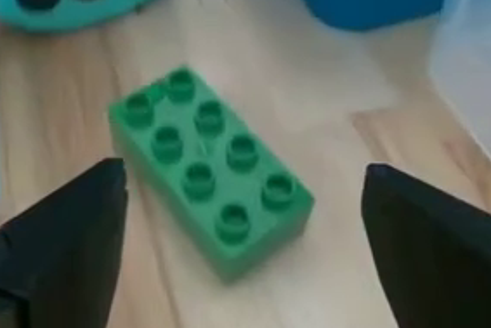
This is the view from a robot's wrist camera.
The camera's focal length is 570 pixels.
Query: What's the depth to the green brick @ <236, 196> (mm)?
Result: 163 mm.
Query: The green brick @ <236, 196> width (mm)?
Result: 33 mm.
